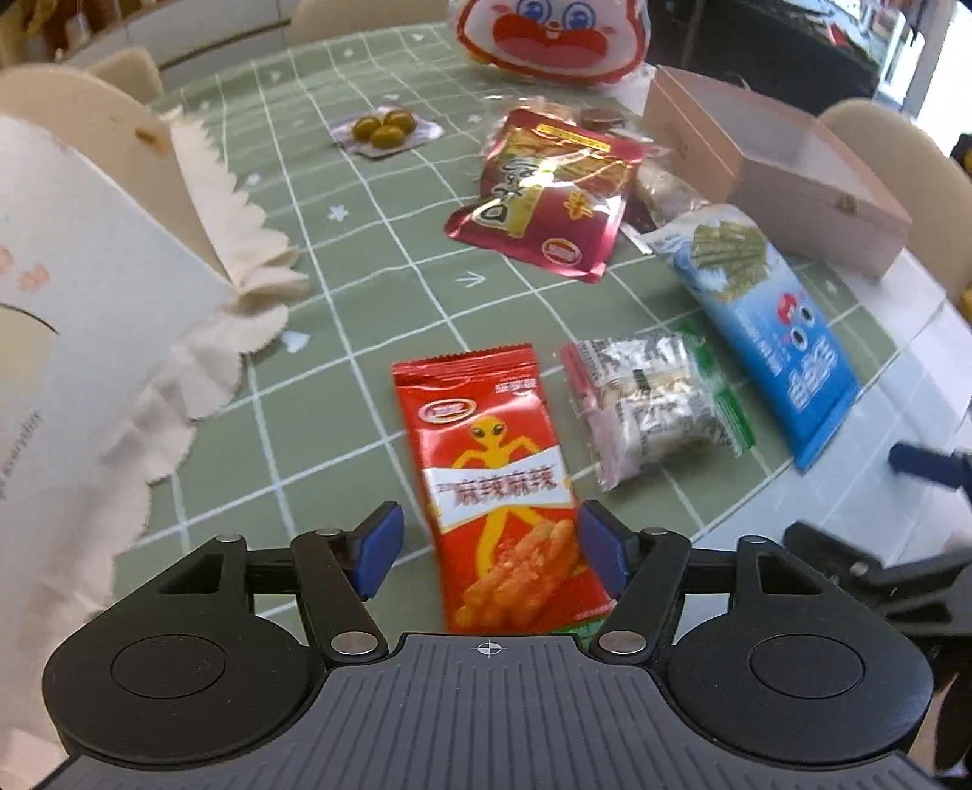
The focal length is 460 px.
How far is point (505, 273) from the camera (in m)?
0.242
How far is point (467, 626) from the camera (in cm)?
14.3
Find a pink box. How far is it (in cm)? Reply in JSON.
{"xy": [821, 185], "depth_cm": 22.3}
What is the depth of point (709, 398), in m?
0.180
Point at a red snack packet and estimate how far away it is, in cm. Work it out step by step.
Position in the image: (480, 429)
Opposite edges: (427, 509), (568, 478)
Apparent span = sqrt((568 - 427)^2 + (509 - 478)^2) = 144 px
True span ≈ 5.4 cm
Distance = focal length * true span / apparent span = 460 * 5.4 / 144 = 17.2 cm
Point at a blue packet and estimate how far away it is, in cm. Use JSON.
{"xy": [737, 275], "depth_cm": 20.9}
